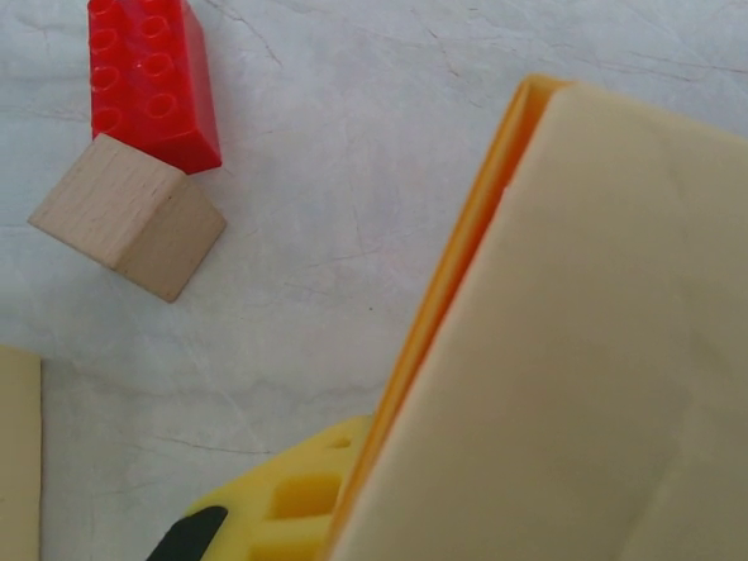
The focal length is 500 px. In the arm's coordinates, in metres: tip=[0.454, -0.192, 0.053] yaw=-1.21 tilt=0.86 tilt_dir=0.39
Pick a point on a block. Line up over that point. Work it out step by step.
Block: pixel (127, 217)
Going straight down, the gripper lands at: (406, 460)
Offset right in the image ≈ -0.068 m
Offset up in the image ≈ 0.055 m
Image right, in the arm's axes = (cos(yaw), sin(yaw)) = (cos(-1.21), sin(-1.21)) = (0.353, -0.936)
Image up, in the arm's axes = (-sin(yaw), cos(yaw)) = (0.936, 0.353)
Move = offset right × image right + offset up × image up = -0.068 × (0.353, -0.936) + 0.055 × (0.936, 0.353) = (0.027, 0.083) m
Target = tip + move = (0.454, -0.192) + (0.027, 0.083) = (0.481, -0.109) m
Length of the move = √(0.027² + 0.083²) = 0.087 m
Already lined up (within 0.02 m)? 0.087 ≥ 0.02, so no
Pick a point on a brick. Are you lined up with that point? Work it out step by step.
Brick: pixel (149, 74)
Going straight down, the gripper lands at: (406, 460)
Offset right in the image ≈ -0.074 m
Offset up in the image ≈ 0.106 m
Image right, in the arm's axes = (cos(yaw), sin(yaw)) = (cos(-1.21), sin(-1.21)) = (0.353, -0.936)
Image up, in the arm's axes = (-sin(yaw), cos(yaw)) = (0.936, 0.353)
Move = offset right × image right + offset up × image up = -0.074 × (0.353, -0.936) + 0.106 × (0.936, 0.353) = (0.073, 0.107) m
Target = tip + move = (0.454, -0.192) + (0.073, 0.107) = (0.527, -0.085) m
Length of the move = √(0.073² + 0.107²) = 0.130 m
Lined up (within 0.02 m)? 0.130 ≥ 0.02, so no
